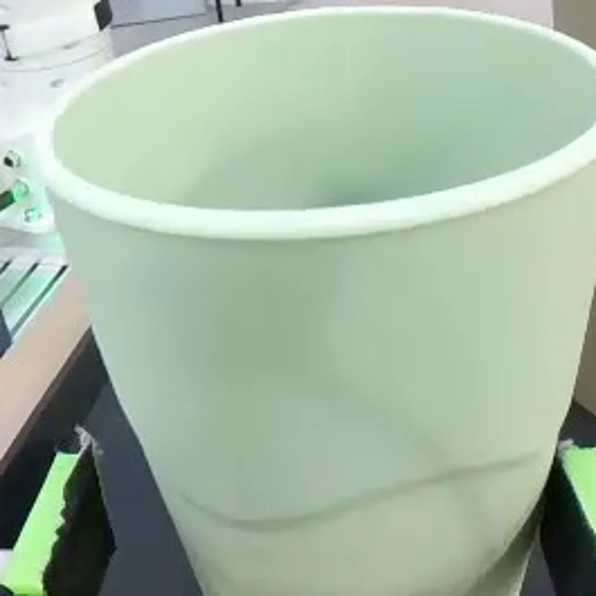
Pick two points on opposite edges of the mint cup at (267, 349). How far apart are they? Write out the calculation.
Physical size ≈ 7.0 cm
Edge pixels: (93, 317), (568, 406)
Size in the image = √((568 - 93)² + (406 - 317)²) = 483 px
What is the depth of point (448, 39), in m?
0.138
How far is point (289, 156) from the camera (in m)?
0.155
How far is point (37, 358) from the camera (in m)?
0.327
